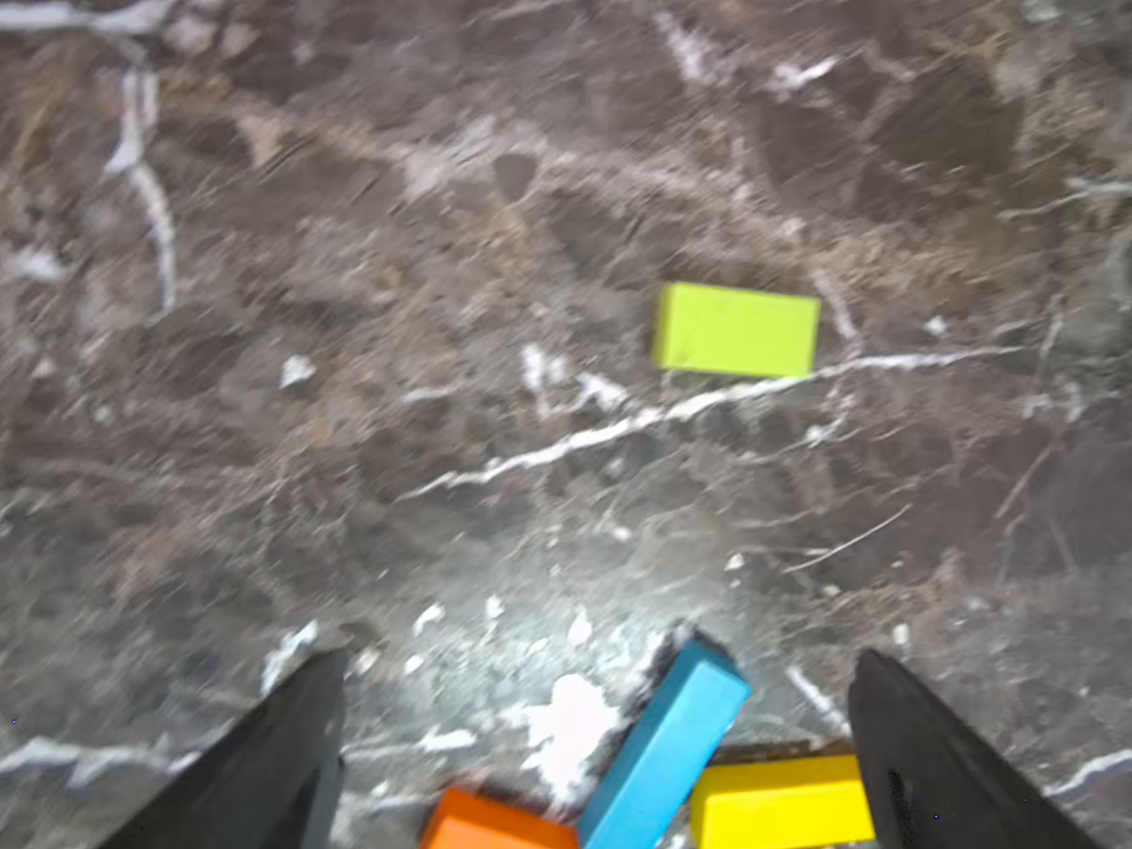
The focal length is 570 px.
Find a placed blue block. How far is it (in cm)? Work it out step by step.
Location: (666, 752)
Edge pixels: (627, 739), (695, 780)
Size in pixels = √((695 − 627)² + (780 − 739)²) = 79 px
Actual size ≈ 3.3 cm
Depth = focal length × actual size ÷ size in pixels = 570 × 3.3 ÷ 79 = 23.8 cm
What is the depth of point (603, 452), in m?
0.23
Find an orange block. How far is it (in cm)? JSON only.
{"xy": [480, 836], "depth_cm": 22.7}
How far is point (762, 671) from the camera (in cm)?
26.0
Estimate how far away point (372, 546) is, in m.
0.22
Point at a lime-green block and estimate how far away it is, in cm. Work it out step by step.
Location: (739, 331)
Edge pixels: (658, 323), (815, 342)
Size in pixels = √((815 − 658)² + (342 − 323)²) = 158 px
Actual size ≈ 6.4 cm
Depth = focal length × actual size ÷ size in pixels = 570 × 6.4 ÷ 158 = 23.1 cm
